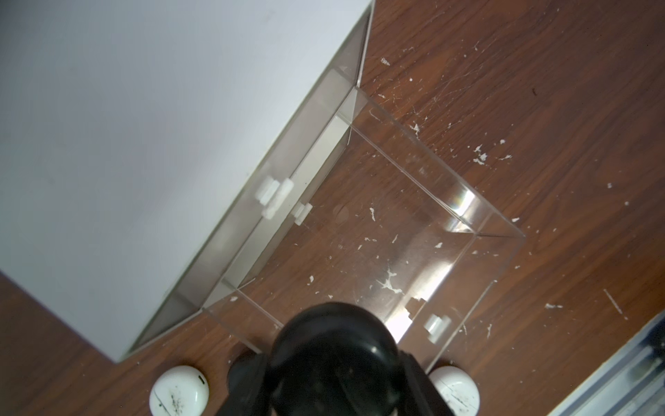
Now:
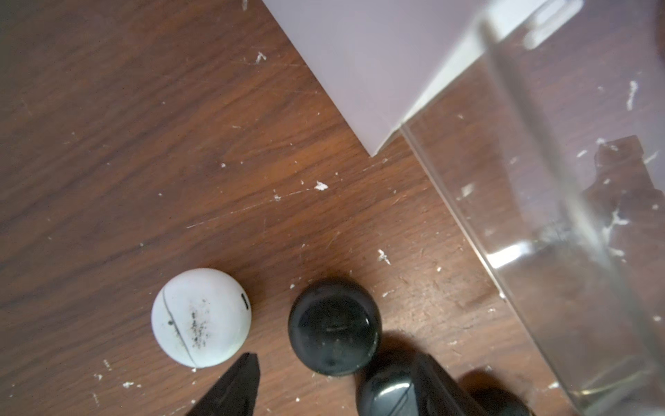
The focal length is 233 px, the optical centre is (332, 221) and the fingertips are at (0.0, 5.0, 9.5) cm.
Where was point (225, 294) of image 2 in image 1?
[188, 379]
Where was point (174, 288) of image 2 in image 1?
[159, 384]
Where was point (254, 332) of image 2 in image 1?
[211, 394]
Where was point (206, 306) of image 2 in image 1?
[178, 389]
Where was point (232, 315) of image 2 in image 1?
[193, 391]
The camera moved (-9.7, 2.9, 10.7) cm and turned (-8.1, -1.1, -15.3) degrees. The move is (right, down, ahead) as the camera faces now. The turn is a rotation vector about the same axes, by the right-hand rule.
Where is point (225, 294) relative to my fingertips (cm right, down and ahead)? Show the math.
Match in image 1: (188, 379)
Lens distortion: small
Corrected for the turn = (188, 379) rotated by (8.1, 1.1, 15.3) degrees = (174, 296)
Parallax in x = 174 - 225 = -51 px
Pixels from centre = 174 - 332 = -158 px
Depth = (focal length * move right - pixels from centre * move ahead) / parallax = (233 * (-9.7) - (-158) * 10.7) / (-51) = (-2260.1 - (-1690.6)) / (-51) = -569.5 / (-51) = 11.2 cm
Right of the camera ~ -5.1 cm
Down from the camera ~ 3.3 cm
From the fingertips = (right, down, depth) - fingertips = (-5.1, 3.3, 11.2) - (0.0, 5.0, 9.5) = (-5.1, -1.7, 1.7) cm
Would the fingertips close on that exact spot? no
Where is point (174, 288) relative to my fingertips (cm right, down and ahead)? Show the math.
Match in image 1: (159, 384)
Lens distortion: small
Corrected for the turn = (159, 384) rotated by (8.1, 1.1, 15.3) degrees = (148, 293)
Parallax in x = 148 - 174 = -26 px
Pixels from centre = 148 - 332 = -184 px
Depth = (focal length * move right - pixels from centre * move ahead) / parallax = (233 * (-9.7) - (-184) * 10.7) / (-26) = (-2260.1 - (-1968.8)) / (-26) = -291.3 / (-26) = 11.2 cm
Right of the camera ~ -7.6 cm
Down from the camera ~ 3.0 cm
From the fingertips = (right, down, depth) - fingertips = (-7.6, 3.0, 11.2) - (0.0, 5.0, 9.5) = (-7.6, -2.0, 1.7) cm
Would the fingertips close on that exact spot? no
